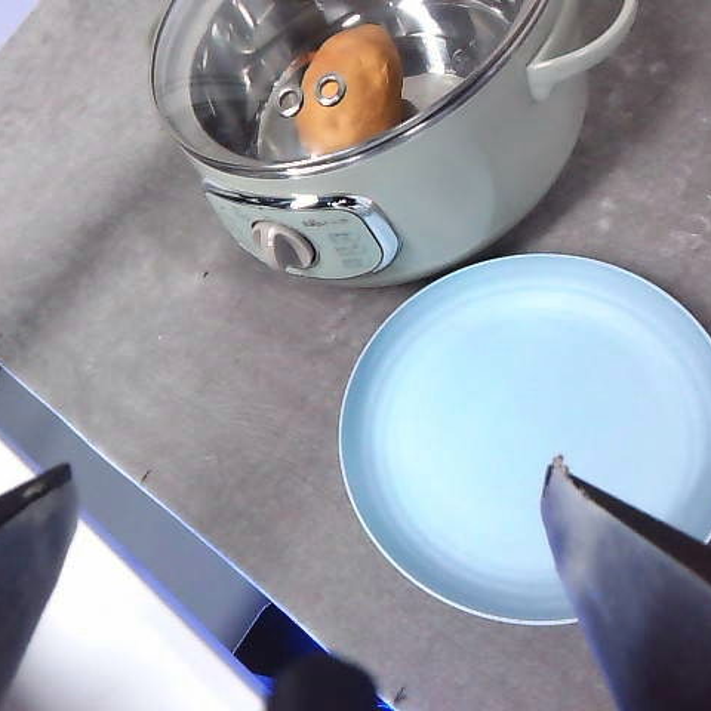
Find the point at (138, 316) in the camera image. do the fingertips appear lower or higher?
The fingertips are lower in the camera image.
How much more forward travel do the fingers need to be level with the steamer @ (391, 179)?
23.1 cm.
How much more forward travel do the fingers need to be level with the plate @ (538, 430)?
21.0 cm.
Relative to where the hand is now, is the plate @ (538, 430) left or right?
Right for the plate @ (538, 430).
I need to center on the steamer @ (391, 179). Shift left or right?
From what I can see, right.
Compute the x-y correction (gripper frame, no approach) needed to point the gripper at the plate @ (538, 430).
You'd move 12.4 cm right and 9.9 cm down.
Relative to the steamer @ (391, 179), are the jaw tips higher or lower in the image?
In the image, the jaw tips appear lower than the steamer @ (391, 179).
